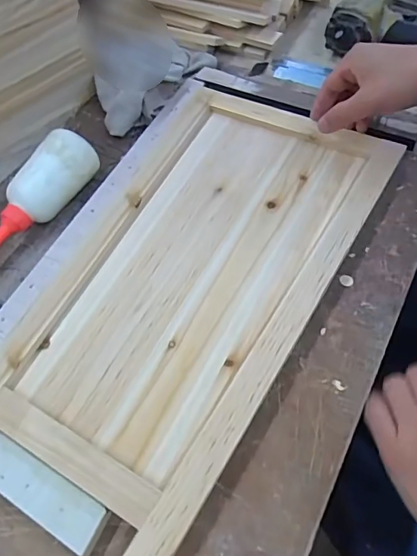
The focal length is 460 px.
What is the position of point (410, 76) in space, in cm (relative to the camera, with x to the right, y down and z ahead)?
(17.8, -17.7, 38.8)

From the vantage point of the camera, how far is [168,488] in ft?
1.122

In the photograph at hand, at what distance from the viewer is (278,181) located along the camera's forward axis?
0.483 meters

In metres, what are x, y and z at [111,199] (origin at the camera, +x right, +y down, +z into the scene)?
(-0.102, -0.084, 0.479)

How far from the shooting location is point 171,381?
387mm

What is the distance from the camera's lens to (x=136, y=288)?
0.433 m

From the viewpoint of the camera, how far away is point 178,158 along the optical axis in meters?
0.511

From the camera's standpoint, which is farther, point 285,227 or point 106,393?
point 285,227

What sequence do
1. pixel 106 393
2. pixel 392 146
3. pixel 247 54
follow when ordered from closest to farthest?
1. pixel 106 393
2. pixel 392 146
3. pixel 247 54

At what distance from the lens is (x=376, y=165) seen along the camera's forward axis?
0.469 m

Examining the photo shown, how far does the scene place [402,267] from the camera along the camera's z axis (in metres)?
0.432

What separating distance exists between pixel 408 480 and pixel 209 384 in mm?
161

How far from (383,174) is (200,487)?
337 millimetres

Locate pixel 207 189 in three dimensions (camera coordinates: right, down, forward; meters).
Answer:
(-0.001, -0.095, 0.482)

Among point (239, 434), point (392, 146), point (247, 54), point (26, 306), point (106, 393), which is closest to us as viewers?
point (239, 434)

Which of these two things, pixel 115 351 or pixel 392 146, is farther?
pixel 392 146

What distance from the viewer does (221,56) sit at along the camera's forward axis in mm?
627

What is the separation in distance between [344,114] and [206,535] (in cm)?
37.6

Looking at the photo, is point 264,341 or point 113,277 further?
point 113,277

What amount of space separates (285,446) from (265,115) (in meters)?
0.359

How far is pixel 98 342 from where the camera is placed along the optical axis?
1.346 feet

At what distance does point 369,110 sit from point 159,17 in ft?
1.183

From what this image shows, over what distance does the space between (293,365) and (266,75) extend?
1.304 ft
